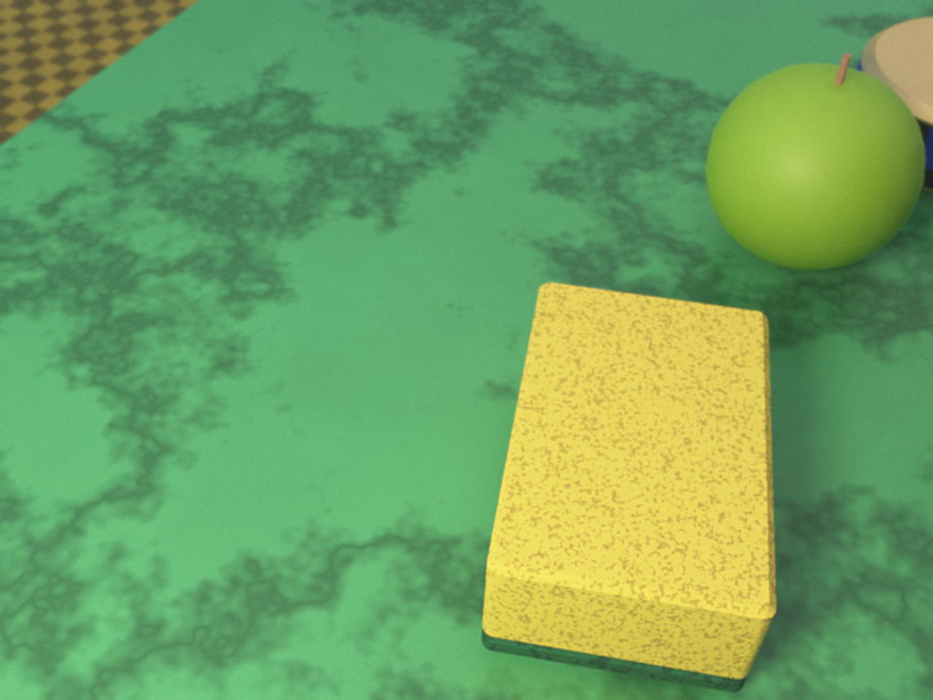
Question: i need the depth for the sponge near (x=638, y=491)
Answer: 0.268 m

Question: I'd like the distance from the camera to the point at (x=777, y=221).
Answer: 0.352 m

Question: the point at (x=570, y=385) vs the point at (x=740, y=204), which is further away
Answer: the point at (x=740, y=204)

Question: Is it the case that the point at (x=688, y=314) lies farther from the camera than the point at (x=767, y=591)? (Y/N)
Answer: Y

